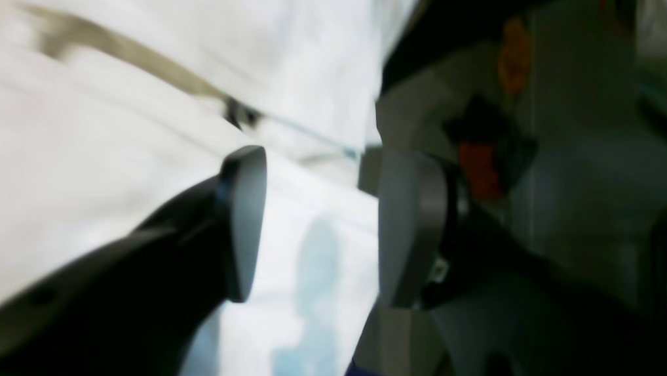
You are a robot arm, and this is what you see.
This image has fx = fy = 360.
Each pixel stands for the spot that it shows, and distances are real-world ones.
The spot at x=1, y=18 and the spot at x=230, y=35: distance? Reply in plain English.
As the crow flies, the spot at x=1, y=18 to the spot at x=230, y=35 is 4 in.

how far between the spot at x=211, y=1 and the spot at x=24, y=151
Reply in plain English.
Straight-line distance, the spot at x=211, y=1 to the spot at x=24, y=151: 5 in.

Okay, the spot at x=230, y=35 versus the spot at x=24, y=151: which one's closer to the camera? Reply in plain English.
Of the spot at x=230, y=35 and the spot at x=24, y=151, nearest the camera position is the spot at x=24, y=151.

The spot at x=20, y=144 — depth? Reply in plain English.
The depth at the spot at x=20, y=144 is 6 in.

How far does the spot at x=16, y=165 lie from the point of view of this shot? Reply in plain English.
The z-distance from the camera to the spot at x=16, y=165 is 6 in.

